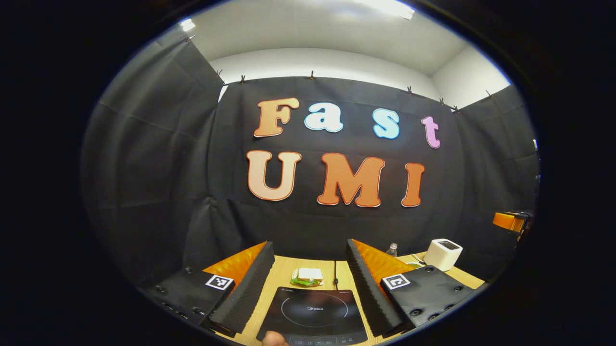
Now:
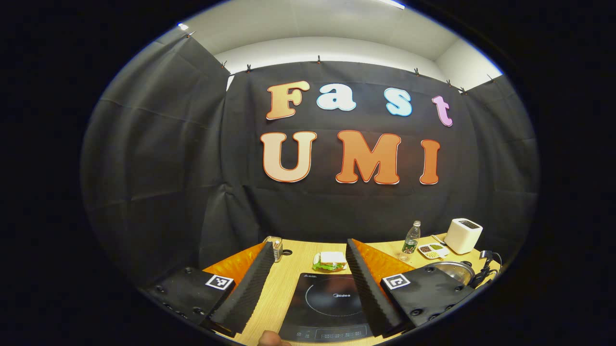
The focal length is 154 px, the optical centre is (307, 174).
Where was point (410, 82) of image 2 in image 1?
[401, 102]
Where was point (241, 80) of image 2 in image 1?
[234, 92]
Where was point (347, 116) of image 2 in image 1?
[333, 137]
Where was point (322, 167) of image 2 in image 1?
[304, 188]
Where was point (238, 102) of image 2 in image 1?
[229, 115]
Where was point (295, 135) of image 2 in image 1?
[280, 155]
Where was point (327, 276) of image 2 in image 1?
[304, 290]
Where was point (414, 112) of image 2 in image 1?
[401, 134]
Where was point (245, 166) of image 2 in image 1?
[230, 181]
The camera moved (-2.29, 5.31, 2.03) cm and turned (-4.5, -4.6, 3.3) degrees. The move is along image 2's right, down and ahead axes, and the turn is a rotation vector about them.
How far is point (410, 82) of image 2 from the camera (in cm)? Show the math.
Same point in image 1: (401, 102)
Lens distortion: too large to triangulate
Depth: about 64.6 cm
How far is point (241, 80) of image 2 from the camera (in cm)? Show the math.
Same point in image 1: (234, 92)
Lens distortion: too large to triangulate
Depth: about 73.5 cm
